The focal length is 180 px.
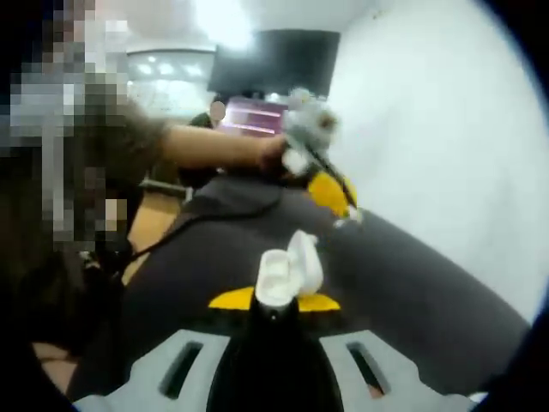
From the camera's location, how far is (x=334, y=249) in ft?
0.806

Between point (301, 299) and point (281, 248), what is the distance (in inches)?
4.82

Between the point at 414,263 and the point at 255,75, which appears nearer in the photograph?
the point at 414,263

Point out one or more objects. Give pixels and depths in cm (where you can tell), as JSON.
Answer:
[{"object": "white wall", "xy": [437, 146]}, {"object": "white charging case", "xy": [287, 272], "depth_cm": 10.2}, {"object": "dark screen", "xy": [274, 62], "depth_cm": 60.6}, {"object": "earphone", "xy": [351, 214], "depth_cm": 16.0}]

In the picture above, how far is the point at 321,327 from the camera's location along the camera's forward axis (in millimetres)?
64

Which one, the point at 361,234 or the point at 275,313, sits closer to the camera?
the point at 275,313

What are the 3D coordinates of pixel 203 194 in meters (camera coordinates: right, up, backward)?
(-0.138, 0.026, -0.338)

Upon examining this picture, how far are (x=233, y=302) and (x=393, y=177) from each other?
819 millimetres

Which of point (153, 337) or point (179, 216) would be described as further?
point (179, 216)

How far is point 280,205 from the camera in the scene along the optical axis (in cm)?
41.5

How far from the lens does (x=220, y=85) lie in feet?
2.440

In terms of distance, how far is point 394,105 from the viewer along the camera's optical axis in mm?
647

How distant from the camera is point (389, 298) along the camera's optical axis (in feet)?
0.480

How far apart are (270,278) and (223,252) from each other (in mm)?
83

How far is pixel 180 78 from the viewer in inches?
81.28

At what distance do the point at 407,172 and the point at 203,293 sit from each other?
0.789m

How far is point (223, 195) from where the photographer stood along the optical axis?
371 millimetres

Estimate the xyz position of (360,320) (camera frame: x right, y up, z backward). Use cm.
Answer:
(6.9, -9.1, -11.3)
